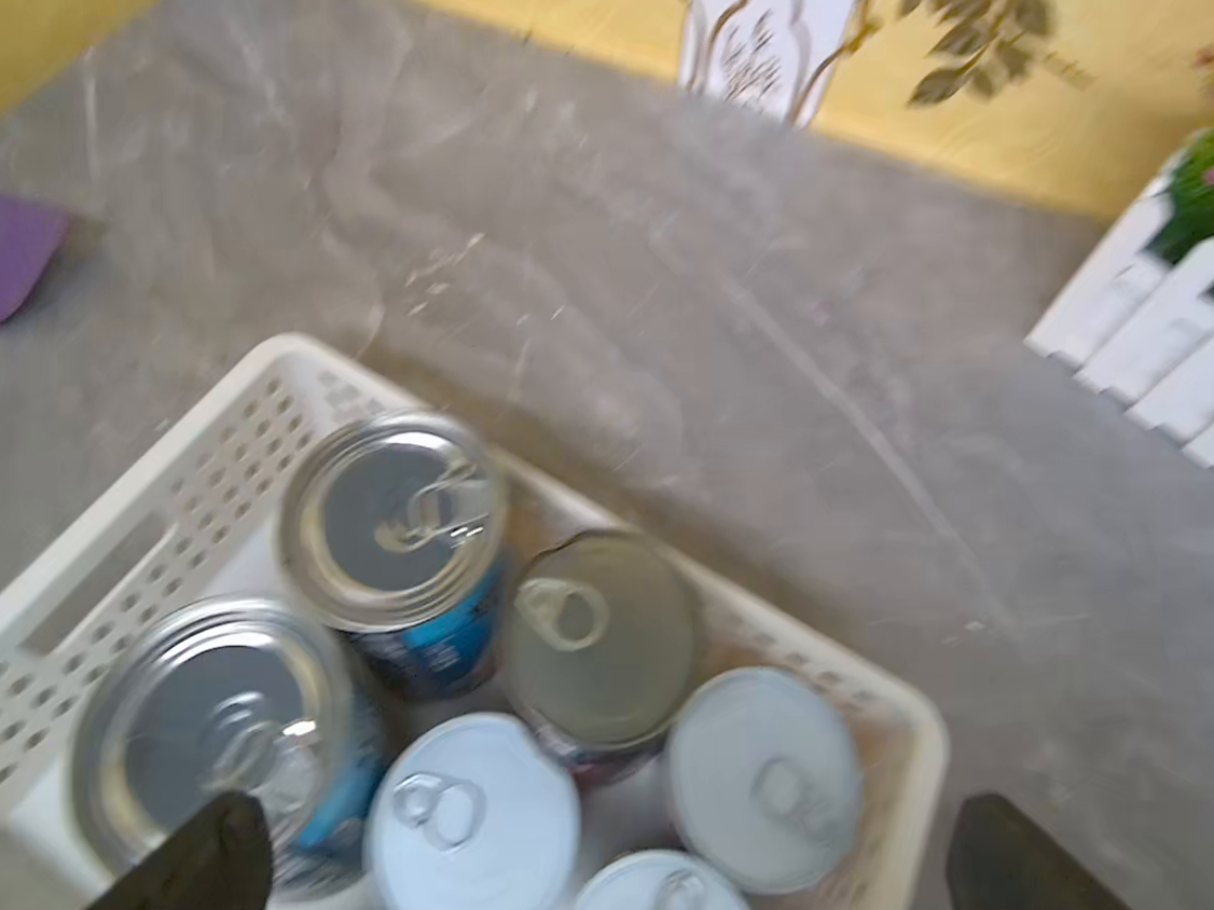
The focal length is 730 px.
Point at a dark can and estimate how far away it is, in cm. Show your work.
Position in the image: (398, 491)
Edge pixels: (277, 541), (501, 564)
Size in the image = sqrt((501 - 277)**2 + (564 - 541)**2) = 225 px
Real size ~ 8.2 cm
Distance = focal length * real size / size in the image = 730 * 8.2 / 225 = 26.6 cm
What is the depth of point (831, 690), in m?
0.298
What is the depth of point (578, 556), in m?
0.271
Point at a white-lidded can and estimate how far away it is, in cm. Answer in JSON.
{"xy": [478, 810], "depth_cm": 26.7}
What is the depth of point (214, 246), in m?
0.481
